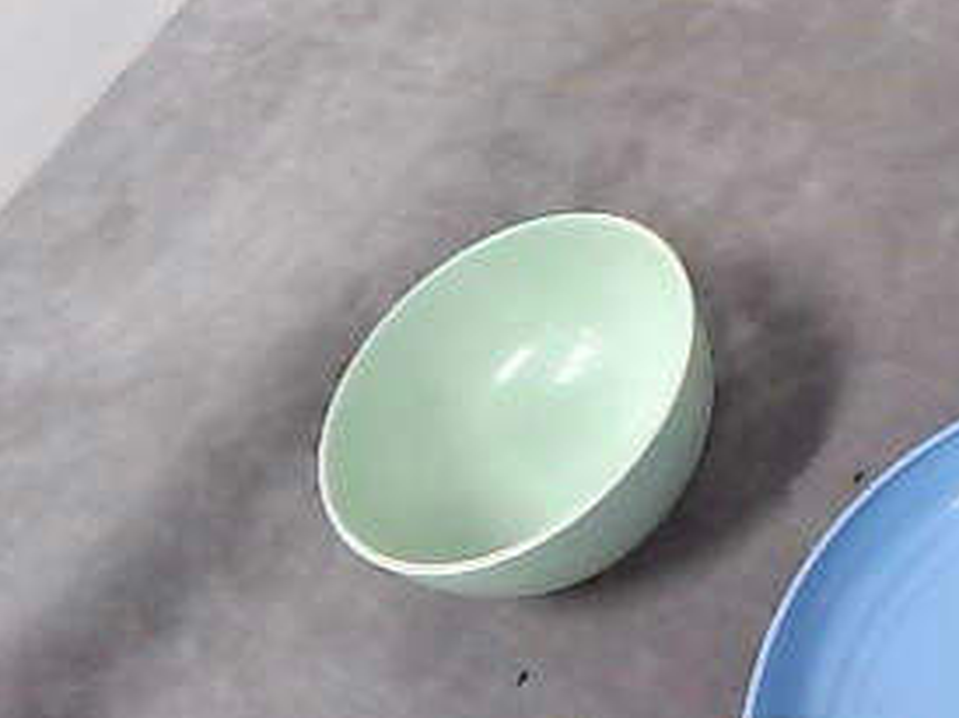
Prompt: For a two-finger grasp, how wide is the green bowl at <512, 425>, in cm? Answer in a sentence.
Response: I'd put it at 13.1 cm.

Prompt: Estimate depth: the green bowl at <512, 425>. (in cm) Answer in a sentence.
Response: It's about 55.6 cm away.

